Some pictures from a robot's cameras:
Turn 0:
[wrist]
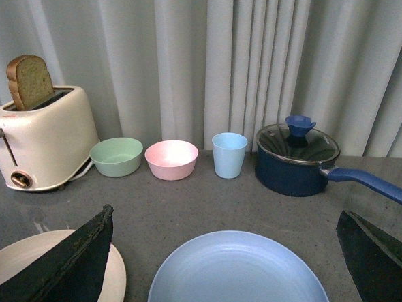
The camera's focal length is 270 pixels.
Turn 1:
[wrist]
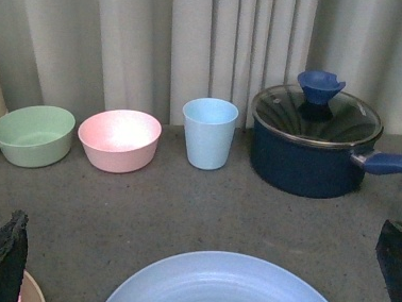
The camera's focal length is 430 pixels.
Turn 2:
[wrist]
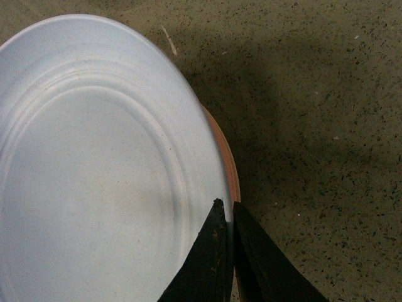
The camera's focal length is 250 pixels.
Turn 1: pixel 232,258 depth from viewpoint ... 42.5cm
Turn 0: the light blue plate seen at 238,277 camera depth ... 37.4cm
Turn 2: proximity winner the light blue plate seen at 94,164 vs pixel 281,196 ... The light blue plate seen at 94,164
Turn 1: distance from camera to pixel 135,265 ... 44.5cm
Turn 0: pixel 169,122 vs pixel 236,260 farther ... Pixel 169,122
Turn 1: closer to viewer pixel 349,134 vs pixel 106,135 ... Pixel 349,134
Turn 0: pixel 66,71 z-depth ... 62.9cm
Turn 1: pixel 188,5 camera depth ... 57.7cm
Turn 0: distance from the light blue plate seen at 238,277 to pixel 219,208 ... 15.2cm
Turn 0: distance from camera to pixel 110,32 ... 56.4cm
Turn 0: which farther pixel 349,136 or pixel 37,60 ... Pixel 349,136
